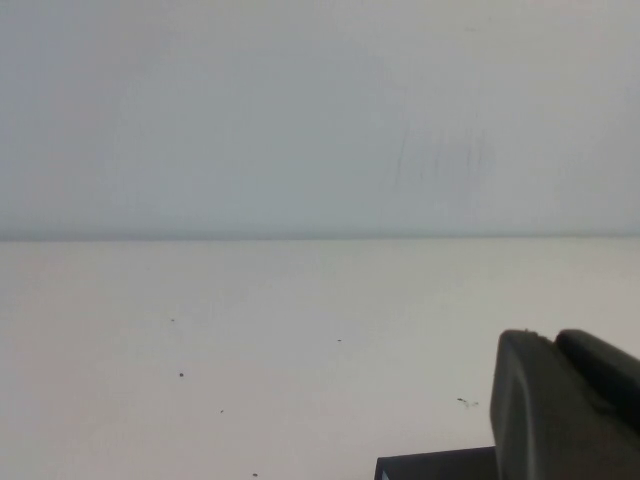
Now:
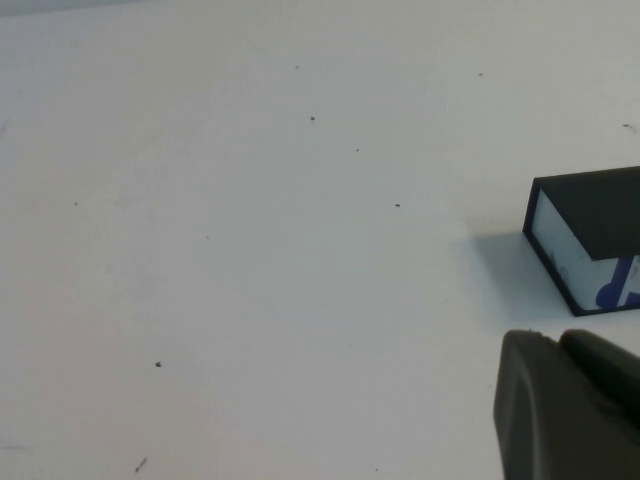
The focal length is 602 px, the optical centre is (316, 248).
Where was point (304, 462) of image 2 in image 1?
out of view
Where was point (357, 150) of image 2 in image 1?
[228, 419]
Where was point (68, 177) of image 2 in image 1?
out of view
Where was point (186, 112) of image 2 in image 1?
[60, 371]
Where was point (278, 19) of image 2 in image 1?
[165, 281]
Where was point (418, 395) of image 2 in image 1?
out of view
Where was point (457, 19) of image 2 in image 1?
[325, 294]
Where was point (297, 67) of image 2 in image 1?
[178, 329]
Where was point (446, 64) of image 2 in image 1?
[314, 336]
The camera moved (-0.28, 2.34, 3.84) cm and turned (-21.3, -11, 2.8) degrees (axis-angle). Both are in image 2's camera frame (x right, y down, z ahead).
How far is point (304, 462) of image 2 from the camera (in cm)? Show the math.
Match in image 1: out of view, so can't triangulate
Depth by eye ≈ 24.0 cm
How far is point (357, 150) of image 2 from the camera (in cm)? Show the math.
Match in image 1: (228, 419)
Lens distortion: small
Without the rotation = (228, 419) rotated by (21.3, 11, -2.8) degrees = (349, 191)
Parallax in y = 191 - 150 = 41 px
Pixels from centre = 191 - 248 = -57 px
Depth = (focal length * move down - pixels from centre * move ahead) / parallax = (602 * 2.34 - (-57) * 3.84) / 41 = (1408.68 - (-218.88)) / 41 = 1627.56 / 41 = 39.7 cm
